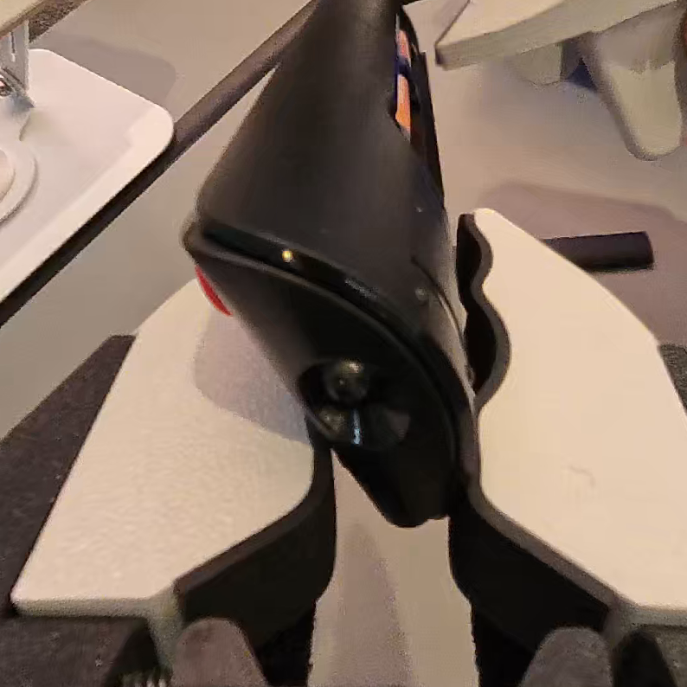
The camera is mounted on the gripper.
which is nearer, the surface at <401, 50> or the surface at <249, 153>
Use a full sentence.
Checking the surface at <401, 50> against the surface at <249, 153>, the one with less depth is the surface at <249, 153>.

camera to the surface at <116, 421> distance pls
Use a full sentence.
The surface at <116, 421> has a depth from the camera of 85 millimeters.

Tell me the distance from the viewpoint to the surface at <669, 491>. Use a full sentence.
From the look of it, the surface at <669, 491> is 74 millimeters from the camera.

how far is the surface at <108, 624> from the surface at <669, 491> in real life
Use a full sentence.
The 3D distance between the surface at <669, 491> and the surface at <108, 624> comes to 56 millimeters.

Estimate the distance between the camera and the surface at <108, 624>. Use a full sentence.
The estimated depth of the surface at <108, 624> from the camera is 66 millimeters.

Camera distance of the surface at <480, 329>? Use a full sentence.
Seen from the camera, the surface at <480, 329> lies at a depth of 99 millimeters.

What is the distance between the camera and the surface at <19, 529>? Use a full sentence.
The surface at <19, 529> appears at a camera distance of 74 millimeters.

